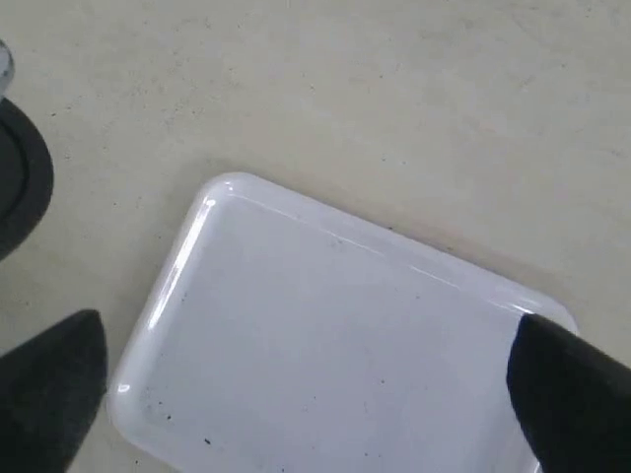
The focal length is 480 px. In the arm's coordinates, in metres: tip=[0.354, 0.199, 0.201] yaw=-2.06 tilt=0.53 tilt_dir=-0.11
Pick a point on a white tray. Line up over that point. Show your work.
White tray: pixel (308, 340)
Where the gripper would land: (371, 307)
Offset right in the image ≈ -0.041 m
Offset up in the image ≈ -0.023 m
Image right, in the arm's axes = (cos(yaw), sin(yaw)) = (cos(-2.06), sin(-2.06)) = (-0.470, -0.883)
Image up, in the arm's axes = (-sin(yaw), cos(yaw)) = (0.883, -0.470)
Move = offset right × image right + offset up × image up = -0.041 × (-0.470, -0.883) + (-0.023) × (0.883, -0.470) = (-0.001, 0.047) m
Target = tip + move = (0.354, 0.199) + (-0.001, 0.047) = (0.353, 0.246) m
Length of the move = √((-0.001)² + 0.047²) = 0.047 m
Lined up before moving (within 0.02 m)? 0.047 ≥ 0.02, so no
